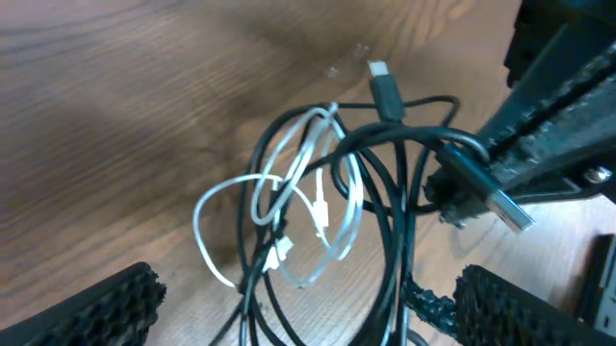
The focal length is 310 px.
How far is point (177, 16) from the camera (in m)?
0.322
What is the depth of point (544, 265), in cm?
40.4
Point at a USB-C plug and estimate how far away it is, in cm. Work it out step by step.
Pixel: (386, 88)
Edge pixels: (373, 95), (396, 87)
Span in the image = √((396 − 373)² + (95 − 87)²) = 24 px
True span ≈ 1.1 cm
Depth = focal length × true span ÷ span in the image = 310 × 1.1 ÷ 24 = 14.2 cm
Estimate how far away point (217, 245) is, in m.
0.266
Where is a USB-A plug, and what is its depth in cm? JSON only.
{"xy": [500, 204], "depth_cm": 9.8}
